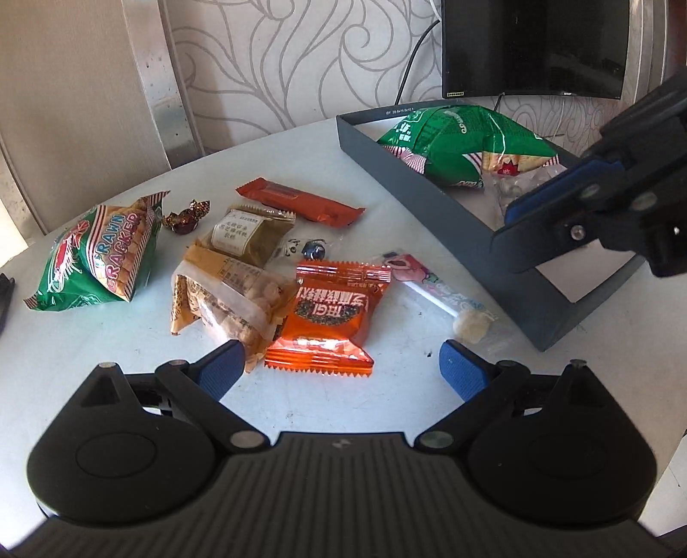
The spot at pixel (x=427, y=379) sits 0.150 metres from the camera.
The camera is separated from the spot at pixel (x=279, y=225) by 0.225 metres.
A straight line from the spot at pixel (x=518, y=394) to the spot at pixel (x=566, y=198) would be 0.060 metres long.
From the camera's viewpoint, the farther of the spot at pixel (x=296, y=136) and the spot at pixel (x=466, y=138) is the spot at pixel (x=296, y=136).
